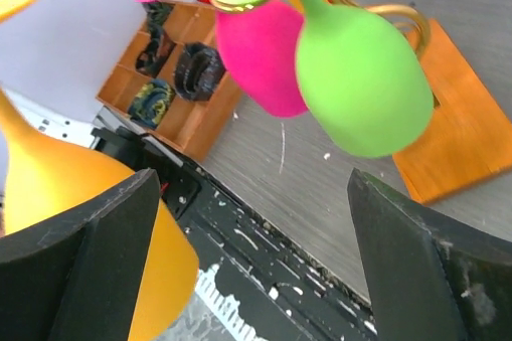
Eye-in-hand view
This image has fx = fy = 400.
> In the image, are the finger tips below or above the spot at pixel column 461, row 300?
The finger tips appear above the spot at pixel column 461, row 300 in the image.
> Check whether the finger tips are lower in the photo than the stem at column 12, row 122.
Yes.
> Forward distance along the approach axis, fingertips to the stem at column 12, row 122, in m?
Approximately 0.03 meters.
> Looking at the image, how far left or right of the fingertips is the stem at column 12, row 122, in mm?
Roughly 104 millimeters to the left.
